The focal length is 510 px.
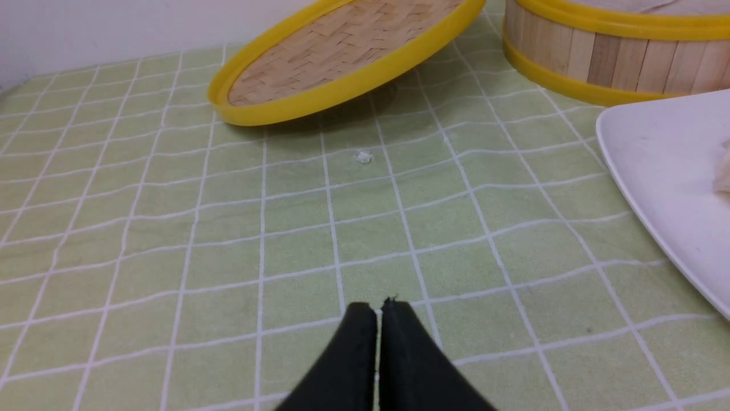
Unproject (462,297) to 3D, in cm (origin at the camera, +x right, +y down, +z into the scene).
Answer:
(5.3, 4.8, 28.7)

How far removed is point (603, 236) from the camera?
0.307m

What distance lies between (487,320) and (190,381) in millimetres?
158

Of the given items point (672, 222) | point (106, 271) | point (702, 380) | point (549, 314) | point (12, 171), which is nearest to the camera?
point (702, 380)

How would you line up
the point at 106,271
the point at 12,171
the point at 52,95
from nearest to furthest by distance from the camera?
1. the point at 106,271
2. the point at 12,171
3. the point at 52,95

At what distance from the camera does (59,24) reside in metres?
0.540

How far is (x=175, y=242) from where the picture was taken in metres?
0.348

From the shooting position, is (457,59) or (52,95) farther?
(52,95)

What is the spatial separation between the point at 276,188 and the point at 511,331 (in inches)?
7.76

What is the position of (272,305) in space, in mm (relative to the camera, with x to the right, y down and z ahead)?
(-55, 54, 298)

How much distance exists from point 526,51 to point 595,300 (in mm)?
248

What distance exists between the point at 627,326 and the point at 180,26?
20.37 inches

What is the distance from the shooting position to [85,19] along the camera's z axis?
0.541m

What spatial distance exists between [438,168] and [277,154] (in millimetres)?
129

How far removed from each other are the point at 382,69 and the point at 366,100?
103 mm

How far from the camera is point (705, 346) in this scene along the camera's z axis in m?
0.247

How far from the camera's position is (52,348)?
0.292m

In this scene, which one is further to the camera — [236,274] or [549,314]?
[236,274]

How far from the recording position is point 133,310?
1.008 feet

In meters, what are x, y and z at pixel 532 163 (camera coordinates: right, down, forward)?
(0.117, -0.034, 0.366)

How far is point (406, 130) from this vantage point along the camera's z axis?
41.3cm

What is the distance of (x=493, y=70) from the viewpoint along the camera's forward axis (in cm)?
46.7

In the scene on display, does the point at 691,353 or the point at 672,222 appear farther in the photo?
the point at 672,222
